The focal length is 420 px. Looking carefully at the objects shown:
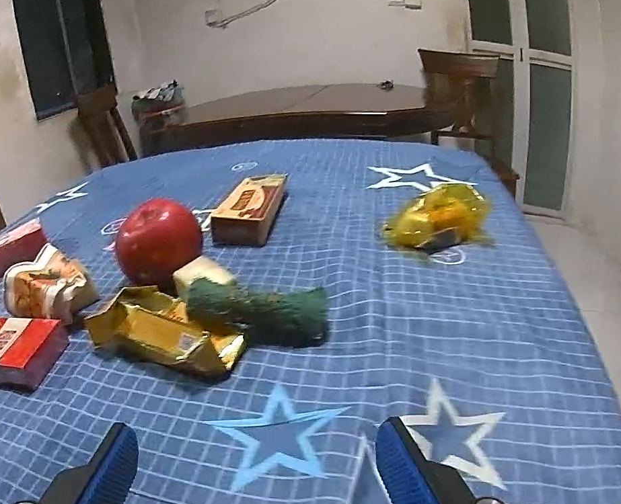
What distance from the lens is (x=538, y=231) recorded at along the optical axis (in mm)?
2075

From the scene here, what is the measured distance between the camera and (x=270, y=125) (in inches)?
45.24

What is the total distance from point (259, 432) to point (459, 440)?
0.105 metres

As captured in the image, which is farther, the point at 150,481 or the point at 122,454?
the point at 150,481

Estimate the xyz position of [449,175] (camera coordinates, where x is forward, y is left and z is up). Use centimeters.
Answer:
(55.7, -19.7, 11.2)

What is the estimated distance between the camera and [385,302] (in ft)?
0.965

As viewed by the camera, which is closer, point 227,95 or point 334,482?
point 334,482

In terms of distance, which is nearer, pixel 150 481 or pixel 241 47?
pixel 150 481

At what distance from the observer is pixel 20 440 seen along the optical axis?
0.188 m

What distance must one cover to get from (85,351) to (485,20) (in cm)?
237.7

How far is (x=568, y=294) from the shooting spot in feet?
0.965

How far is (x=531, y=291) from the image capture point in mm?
299

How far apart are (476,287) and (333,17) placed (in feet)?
6.933

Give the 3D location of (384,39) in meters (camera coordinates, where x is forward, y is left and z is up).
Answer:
(1.981, -0.416, 1.144)

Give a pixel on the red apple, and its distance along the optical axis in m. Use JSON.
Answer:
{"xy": [159, 239], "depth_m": 0.311}

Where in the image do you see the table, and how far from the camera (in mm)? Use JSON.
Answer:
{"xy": [490, 313], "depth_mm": 277}

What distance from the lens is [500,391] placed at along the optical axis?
21.1 centimetres

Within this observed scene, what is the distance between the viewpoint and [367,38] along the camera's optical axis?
6.549 feet

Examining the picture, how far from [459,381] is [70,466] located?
22.7cm
